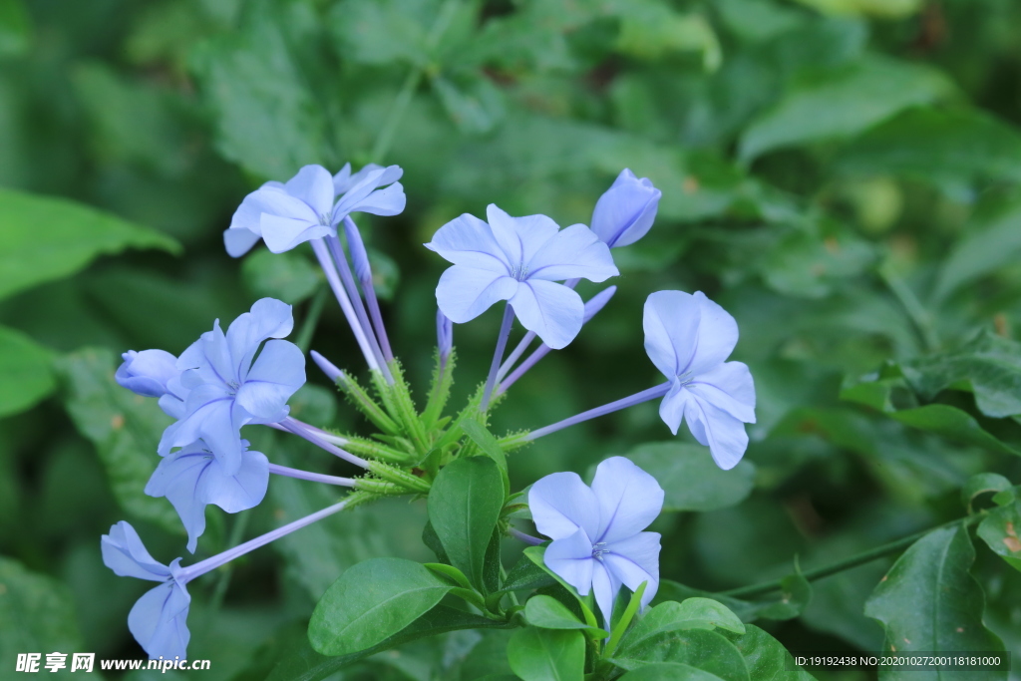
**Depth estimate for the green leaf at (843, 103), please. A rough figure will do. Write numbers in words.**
twenty-nine centimetres

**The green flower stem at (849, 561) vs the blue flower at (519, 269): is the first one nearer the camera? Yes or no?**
no

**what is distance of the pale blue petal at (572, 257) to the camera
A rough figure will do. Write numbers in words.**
sixteen centimetres

